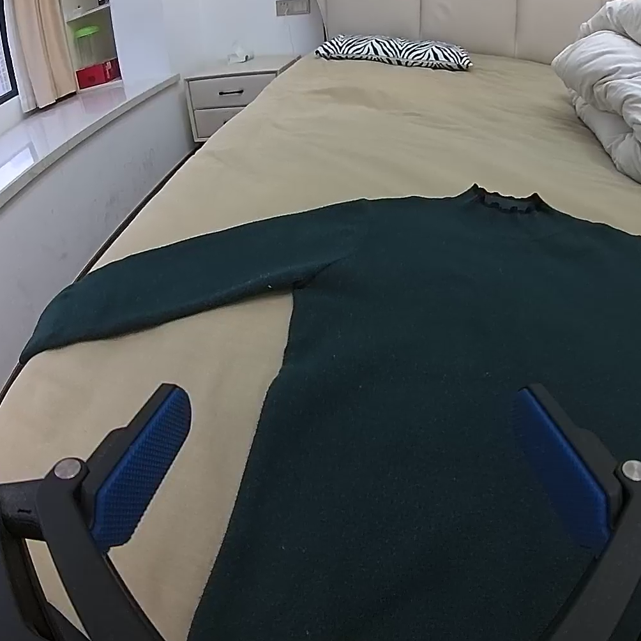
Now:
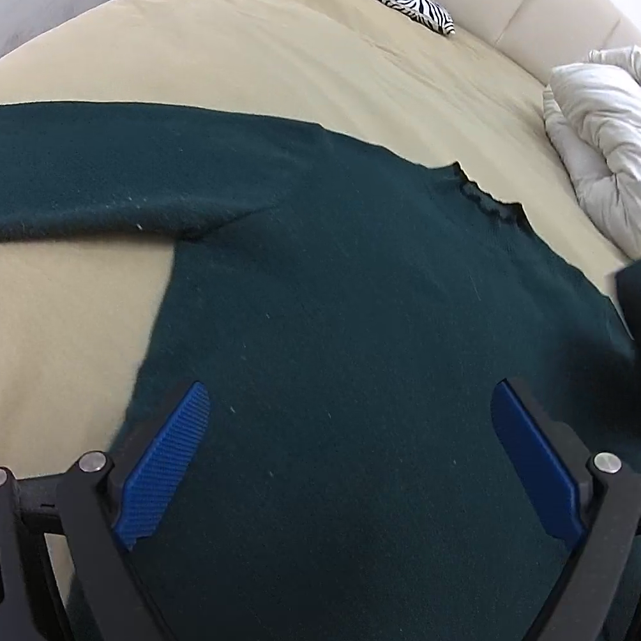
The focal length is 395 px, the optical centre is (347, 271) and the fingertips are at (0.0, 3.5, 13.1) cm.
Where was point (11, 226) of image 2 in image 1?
[197, 305]
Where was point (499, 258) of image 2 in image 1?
[523, 242]
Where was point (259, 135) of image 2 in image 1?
[327, 219]
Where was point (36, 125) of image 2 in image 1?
[187, 253]
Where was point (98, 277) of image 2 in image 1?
[251, 322]
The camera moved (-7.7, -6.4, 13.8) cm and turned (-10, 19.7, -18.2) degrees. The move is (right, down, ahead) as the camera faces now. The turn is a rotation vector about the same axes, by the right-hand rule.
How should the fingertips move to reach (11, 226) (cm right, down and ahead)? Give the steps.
Same point in image 1: (197, 305)
Lens distortion: too large to triangulate
Estimated depth: about 14.9 cm
Right of the camera: about -17.5 cm
Down from the camera: about -2.3 cm
Offset = (right, down, depth) - fingertips = (-17.5, -2.3, 14.9) - (0.0, 3.5, 13.1) = (-17.5, -5.8, 1.8) cm
Between the fingers? no
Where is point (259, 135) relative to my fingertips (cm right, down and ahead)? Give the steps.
Same point in image 1: (327, 219)
Lens distortion: too large to triangulate
Estimated depth: about 28.6 cm
Right of the camera: about -6.8 cm
Down from the camera: about -10.5 cm
Offset = (right, down, depth) - fingertips = (-6.8, -10.5, 28.6) - (0.0, 3.5, 13.1) = (-6.8, -14.0, 15.5) cm
Between the fingers? no
